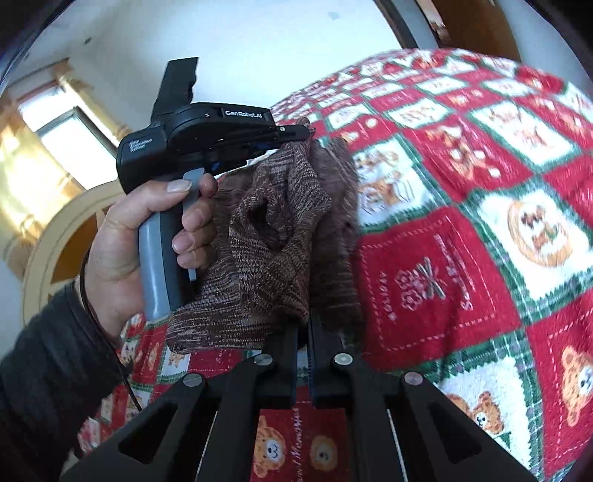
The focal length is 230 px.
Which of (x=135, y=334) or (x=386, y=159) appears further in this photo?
(x=135, y=334)

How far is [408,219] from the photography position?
0.157 metres

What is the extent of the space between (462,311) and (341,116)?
387mm

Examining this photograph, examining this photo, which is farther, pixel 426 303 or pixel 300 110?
pixel 300 110

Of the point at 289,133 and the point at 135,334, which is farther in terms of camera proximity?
the point at 135,334

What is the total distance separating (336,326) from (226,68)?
2010mm

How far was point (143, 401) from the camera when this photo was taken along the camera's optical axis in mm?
201

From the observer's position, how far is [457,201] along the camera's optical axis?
0.449 ft

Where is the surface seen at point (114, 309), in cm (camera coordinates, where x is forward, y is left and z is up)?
(13.5, 14.7, -4.4)

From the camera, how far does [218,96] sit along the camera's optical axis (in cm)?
144.2

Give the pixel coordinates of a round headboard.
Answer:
[59, 237]

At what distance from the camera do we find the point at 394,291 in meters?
0.131

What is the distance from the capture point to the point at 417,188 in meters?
0.169

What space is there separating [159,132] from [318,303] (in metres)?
0.151

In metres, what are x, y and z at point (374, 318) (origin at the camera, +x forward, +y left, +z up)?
(0.128, -0.046, -0.038)

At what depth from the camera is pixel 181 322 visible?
0.472 feet

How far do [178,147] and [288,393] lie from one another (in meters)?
0.146

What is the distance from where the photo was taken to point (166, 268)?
13.9cm
